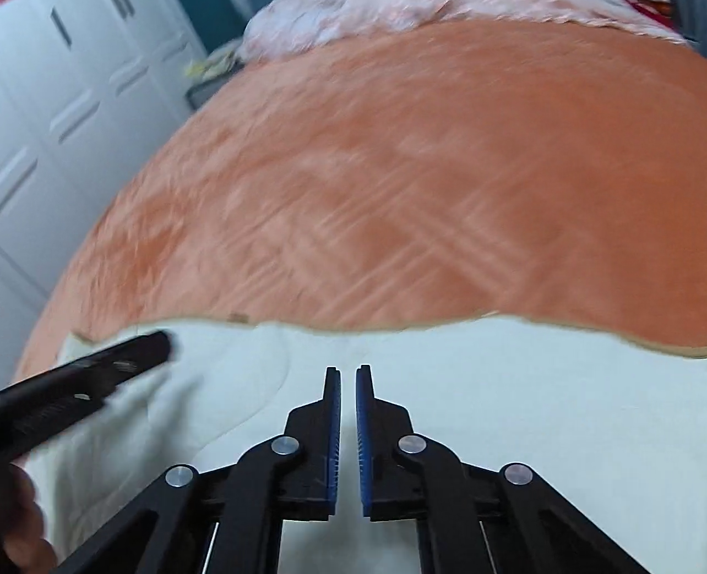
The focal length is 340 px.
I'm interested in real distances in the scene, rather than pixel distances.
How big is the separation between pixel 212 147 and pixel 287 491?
2.120 ft

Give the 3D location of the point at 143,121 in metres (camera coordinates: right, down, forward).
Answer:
(-0.985, -0.792, 1.259)

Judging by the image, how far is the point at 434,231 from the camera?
0.875 feet

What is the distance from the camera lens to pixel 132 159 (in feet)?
4.016

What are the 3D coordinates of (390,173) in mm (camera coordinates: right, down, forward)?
(38, -116, 335)

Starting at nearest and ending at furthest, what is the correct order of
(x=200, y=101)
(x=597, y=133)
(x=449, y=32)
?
(x=597, y=133), (x=449, y=32), (x=200, y=101)

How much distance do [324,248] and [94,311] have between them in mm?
330

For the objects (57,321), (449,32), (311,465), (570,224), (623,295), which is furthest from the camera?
(449,32)

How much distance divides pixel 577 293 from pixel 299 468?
206 millimetres

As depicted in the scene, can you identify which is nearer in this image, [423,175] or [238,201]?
[423,175]

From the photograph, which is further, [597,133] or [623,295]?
[597,133]

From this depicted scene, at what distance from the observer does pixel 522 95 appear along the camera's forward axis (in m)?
0.379

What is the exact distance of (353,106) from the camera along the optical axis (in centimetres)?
48.1

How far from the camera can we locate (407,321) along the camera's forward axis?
225 mm

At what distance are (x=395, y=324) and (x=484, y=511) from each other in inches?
6.59

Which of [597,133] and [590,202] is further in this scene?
[597,133]

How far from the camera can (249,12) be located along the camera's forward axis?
1.196 meters

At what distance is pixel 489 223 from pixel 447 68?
426 mm

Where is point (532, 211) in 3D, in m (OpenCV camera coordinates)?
(0.146, -0.062, 0.248)

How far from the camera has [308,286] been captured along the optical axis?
272 mm

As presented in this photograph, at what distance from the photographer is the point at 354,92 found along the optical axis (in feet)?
1.742

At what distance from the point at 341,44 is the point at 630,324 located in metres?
1.096

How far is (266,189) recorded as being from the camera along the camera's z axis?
1.288ft
